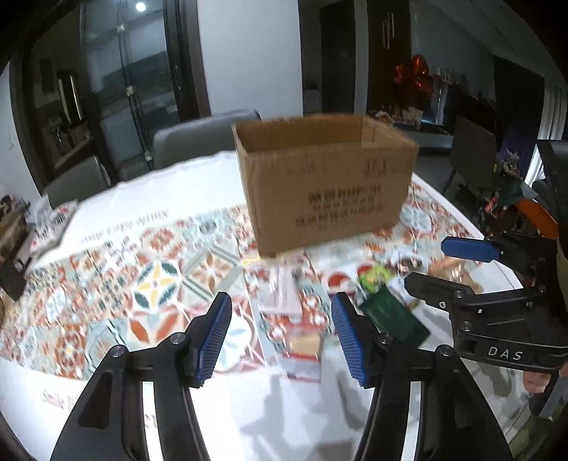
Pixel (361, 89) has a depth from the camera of 198.8 cm.
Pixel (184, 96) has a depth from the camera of 103.4 cm.
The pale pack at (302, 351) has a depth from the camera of 20.1 cm.
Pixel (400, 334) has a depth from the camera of 19.9 cm.
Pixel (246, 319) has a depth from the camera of 23.9 cm.
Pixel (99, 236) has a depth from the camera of 37.0 cm.
